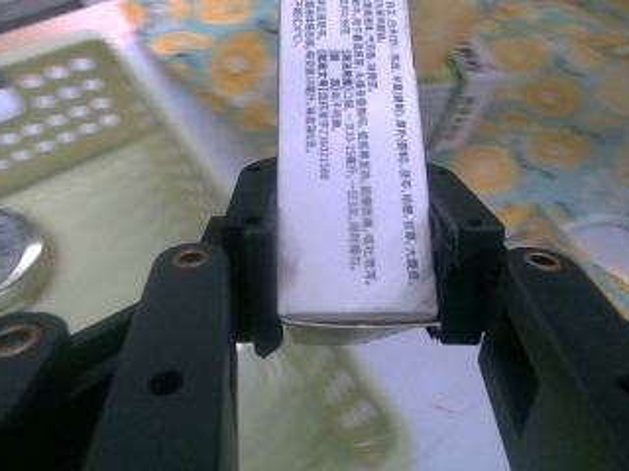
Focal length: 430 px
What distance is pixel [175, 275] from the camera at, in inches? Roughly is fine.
3 in.

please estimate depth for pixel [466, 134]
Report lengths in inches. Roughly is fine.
13 in.

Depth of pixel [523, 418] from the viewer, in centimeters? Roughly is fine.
7 cm.

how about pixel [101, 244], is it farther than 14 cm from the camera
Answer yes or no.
Yes.

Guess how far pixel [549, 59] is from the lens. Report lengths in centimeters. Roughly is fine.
40 cm.

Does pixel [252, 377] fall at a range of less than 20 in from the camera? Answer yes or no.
Yes.

